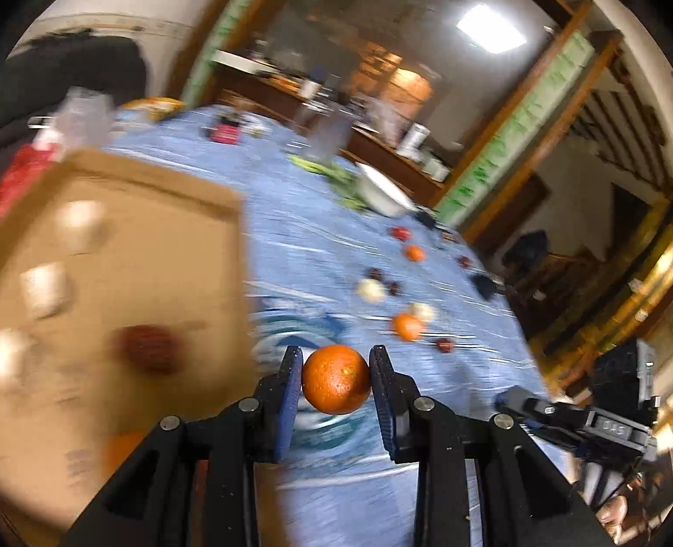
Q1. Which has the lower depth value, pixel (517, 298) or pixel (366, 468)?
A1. pixel (366, 468)

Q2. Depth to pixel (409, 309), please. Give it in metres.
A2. 0.331 m

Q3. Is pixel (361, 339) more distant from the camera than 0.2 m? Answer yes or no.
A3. yes

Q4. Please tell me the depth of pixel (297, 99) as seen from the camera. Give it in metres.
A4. 0.921 m

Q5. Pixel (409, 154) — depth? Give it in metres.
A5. 1.065 m

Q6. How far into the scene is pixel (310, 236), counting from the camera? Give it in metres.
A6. 0.341 m

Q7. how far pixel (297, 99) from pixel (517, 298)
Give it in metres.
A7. 3.358 m

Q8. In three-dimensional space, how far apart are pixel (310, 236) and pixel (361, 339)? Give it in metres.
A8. 0.150 m

